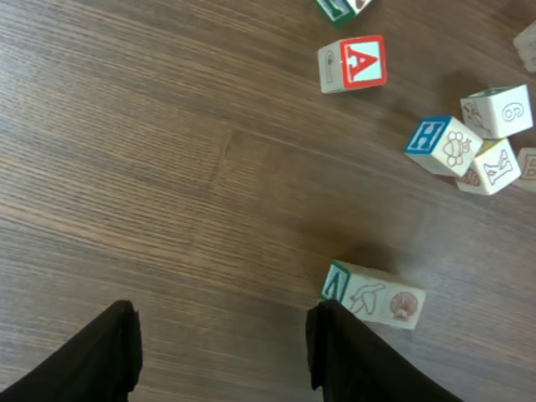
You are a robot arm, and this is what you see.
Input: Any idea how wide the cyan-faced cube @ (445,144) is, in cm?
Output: 4
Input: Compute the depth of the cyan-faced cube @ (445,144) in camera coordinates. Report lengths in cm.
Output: 27
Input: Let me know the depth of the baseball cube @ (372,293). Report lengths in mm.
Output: 266
